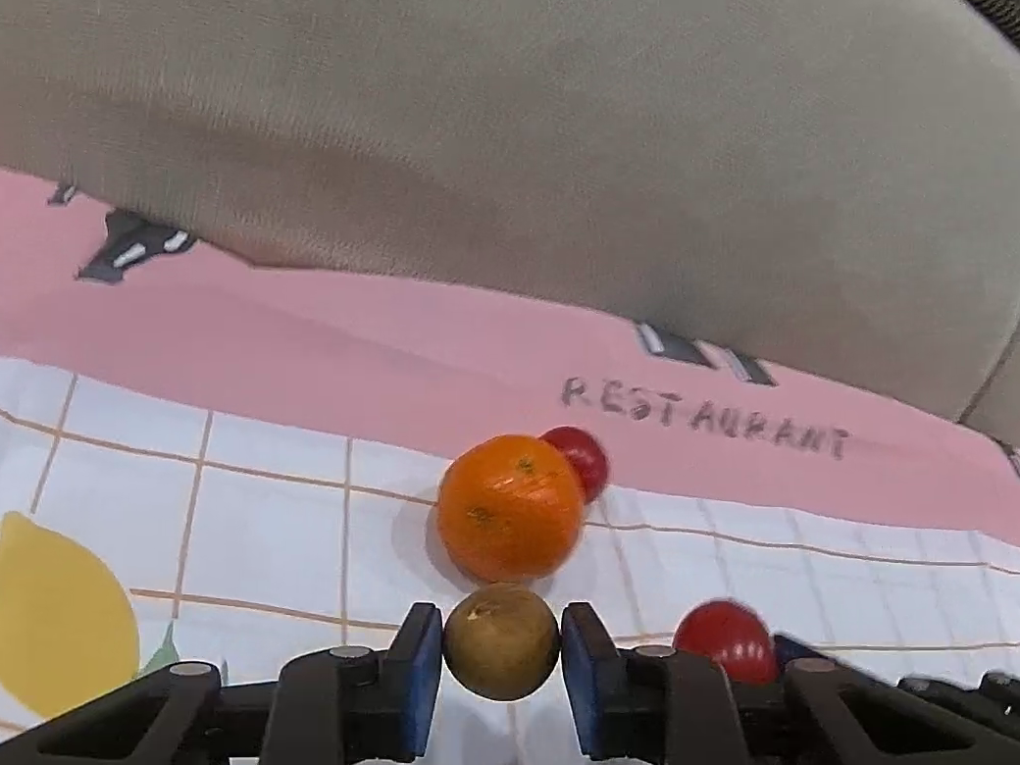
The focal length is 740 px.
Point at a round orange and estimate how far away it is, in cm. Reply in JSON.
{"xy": [509, 507], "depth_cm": 21.5}
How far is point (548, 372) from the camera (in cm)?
31.1
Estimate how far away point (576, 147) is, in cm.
32.3
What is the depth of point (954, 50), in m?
0.338
